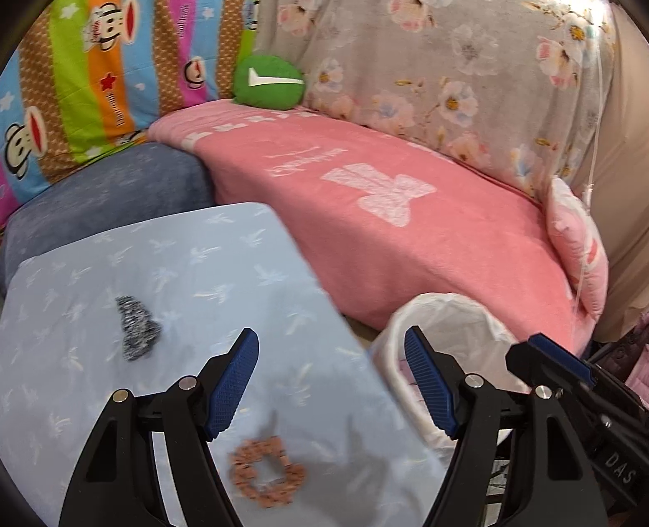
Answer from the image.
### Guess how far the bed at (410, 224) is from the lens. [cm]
47.5cm.

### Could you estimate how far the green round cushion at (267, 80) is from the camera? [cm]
95.4cm.

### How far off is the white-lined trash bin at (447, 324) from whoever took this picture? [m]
0.413m.

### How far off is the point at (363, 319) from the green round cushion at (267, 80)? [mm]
1113mm.

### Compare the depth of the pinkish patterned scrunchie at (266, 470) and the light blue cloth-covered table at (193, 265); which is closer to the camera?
The pinkish patterned scrunchie.

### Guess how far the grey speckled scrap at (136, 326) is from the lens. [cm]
25.6cm.

